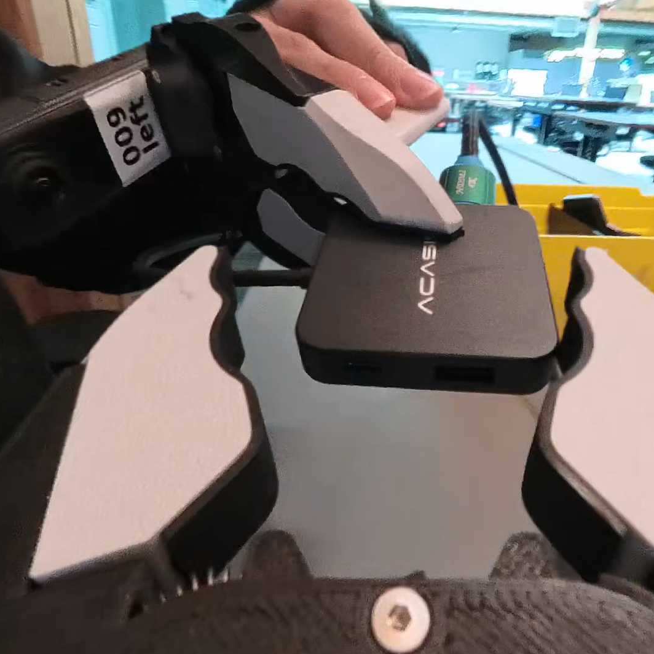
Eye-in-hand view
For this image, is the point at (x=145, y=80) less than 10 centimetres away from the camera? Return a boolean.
False
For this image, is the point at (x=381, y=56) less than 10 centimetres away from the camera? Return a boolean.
False
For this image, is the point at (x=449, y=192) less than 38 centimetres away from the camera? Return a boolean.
True
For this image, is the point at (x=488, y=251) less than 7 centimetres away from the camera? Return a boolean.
False
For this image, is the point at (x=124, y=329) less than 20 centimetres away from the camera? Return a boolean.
True
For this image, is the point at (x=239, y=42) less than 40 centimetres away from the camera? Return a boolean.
True
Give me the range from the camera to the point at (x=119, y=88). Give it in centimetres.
19.7 centimetres
